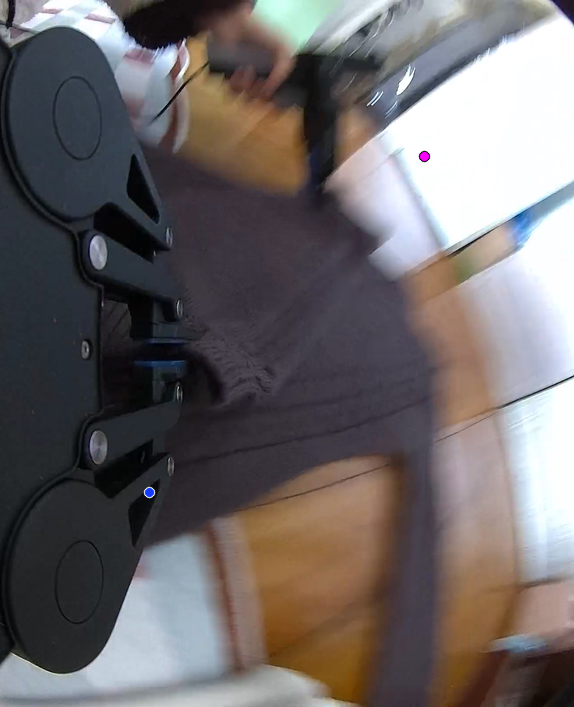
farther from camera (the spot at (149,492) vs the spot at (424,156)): the spot at (424,156)
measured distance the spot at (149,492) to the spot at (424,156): 1.554 m
